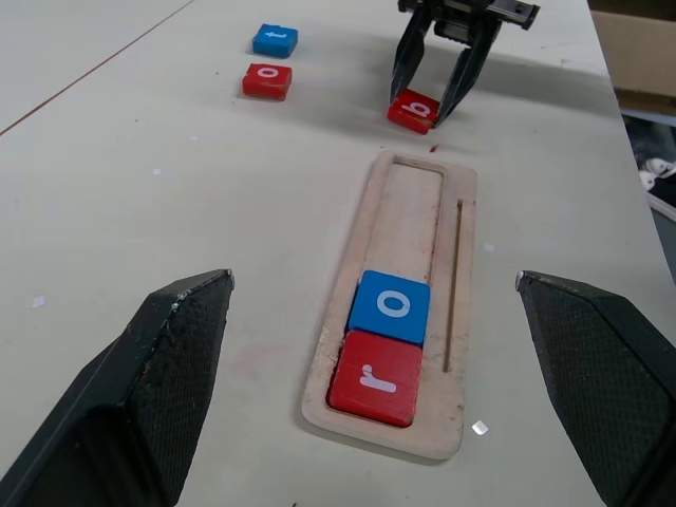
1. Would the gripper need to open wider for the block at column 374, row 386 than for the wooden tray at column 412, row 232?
no
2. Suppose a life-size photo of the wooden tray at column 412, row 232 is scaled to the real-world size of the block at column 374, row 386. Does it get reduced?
yes
